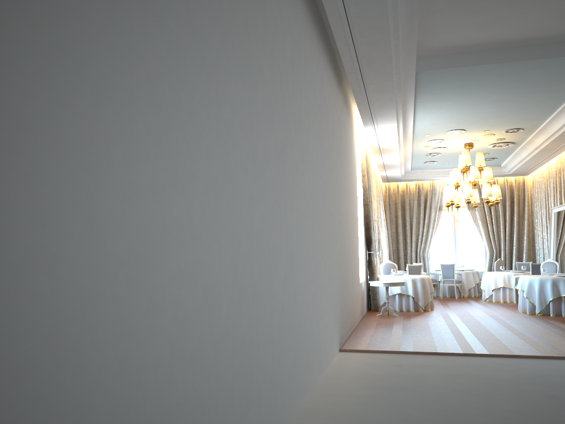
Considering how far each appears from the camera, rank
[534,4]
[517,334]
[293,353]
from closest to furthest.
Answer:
[293,353] → [534,4] → [517,334]

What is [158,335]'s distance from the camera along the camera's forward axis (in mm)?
2003

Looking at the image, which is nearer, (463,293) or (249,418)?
(249,418)

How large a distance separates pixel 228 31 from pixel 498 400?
4.07 metres

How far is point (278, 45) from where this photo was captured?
417 cm

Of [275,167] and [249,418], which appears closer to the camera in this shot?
[249,418]

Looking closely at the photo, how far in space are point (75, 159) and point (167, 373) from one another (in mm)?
1011

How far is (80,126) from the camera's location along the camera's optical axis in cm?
157

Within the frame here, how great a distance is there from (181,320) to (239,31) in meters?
1.91

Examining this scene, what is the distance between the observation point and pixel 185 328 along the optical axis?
225 centimetres

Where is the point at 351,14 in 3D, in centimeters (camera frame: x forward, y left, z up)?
(552, -78, 223)

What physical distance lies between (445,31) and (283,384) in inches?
220

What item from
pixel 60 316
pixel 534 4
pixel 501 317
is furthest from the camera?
pixel 501 317

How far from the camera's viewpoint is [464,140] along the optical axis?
12765 mm

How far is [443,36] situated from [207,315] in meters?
6.32

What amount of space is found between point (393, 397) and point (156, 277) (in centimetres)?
354

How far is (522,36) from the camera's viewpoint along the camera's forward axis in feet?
23.9

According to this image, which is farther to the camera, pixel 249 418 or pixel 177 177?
pixel 249 418

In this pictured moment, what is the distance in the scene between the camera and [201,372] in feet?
7.87

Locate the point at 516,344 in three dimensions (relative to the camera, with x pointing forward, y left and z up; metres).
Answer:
(7.32, -3.49, -1.98)

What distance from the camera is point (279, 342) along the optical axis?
3860 millimetres

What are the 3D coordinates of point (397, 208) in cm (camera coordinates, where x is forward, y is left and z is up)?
(1798, -423, 11)

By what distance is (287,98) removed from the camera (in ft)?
14.5
